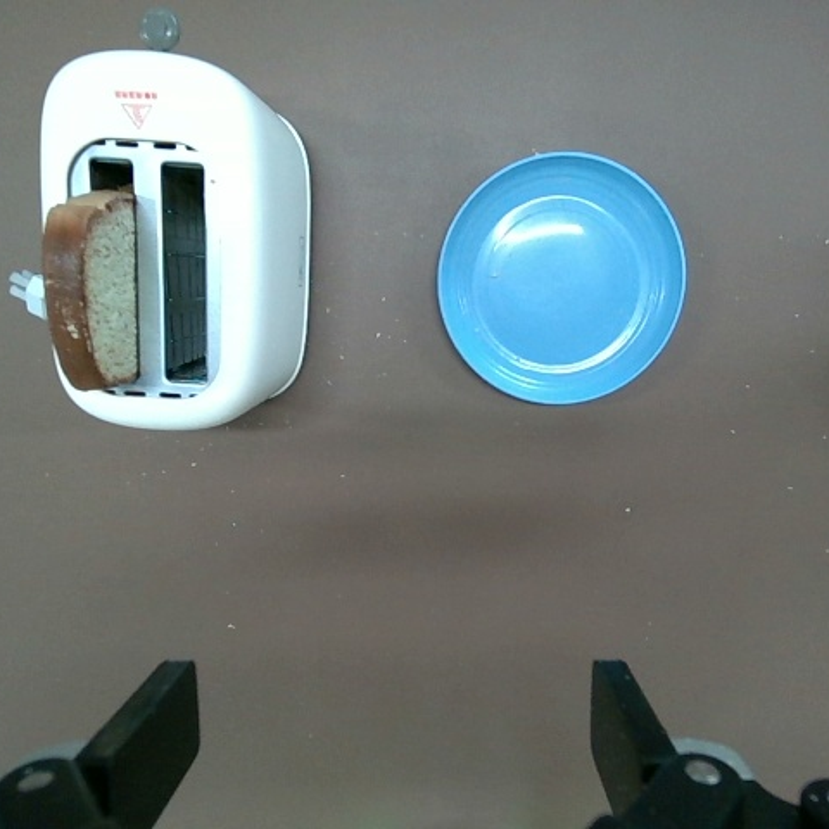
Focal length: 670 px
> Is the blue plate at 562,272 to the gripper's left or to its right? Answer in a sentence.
The lateral correction needed for the blue plate at 562,272 is to the right.
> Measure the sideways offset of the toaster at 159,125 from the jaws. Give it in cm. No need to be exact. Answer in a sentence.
To line the gripper up with the toaster at 159,125, it needs to move 15 cm left.
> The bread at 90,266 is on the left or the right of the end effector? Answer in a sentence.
Compared with the jaws, the bread at 90,266 is off to the left.
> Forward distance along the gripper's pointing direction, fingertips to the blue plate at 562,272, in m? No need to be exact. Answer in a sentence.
Looking down the gripper's axis, the fingertips are behind the blue plate at 562,272 by 0.40 m.
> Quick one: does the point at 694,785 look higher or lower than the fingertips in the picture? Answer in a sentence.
In the picture, the point at 694,785 appears lower than the fingertips.
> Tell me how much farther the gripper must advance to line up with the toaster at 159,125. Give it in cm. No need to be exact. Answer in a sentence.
The along-axis distance from the fingertips to the toaster at 159,125 works out to 23 cm.
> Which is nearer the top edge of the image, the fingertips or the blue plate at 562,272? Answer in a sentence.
The blue plate at 562,272 is nearer the top of the image than the fingertips.
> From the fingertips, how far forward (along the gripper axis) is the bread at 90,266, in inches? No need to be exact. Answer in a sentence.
Counting only the direction the gripper points, the bread at 90,266 is ahead of the jaw tips by 7 in.
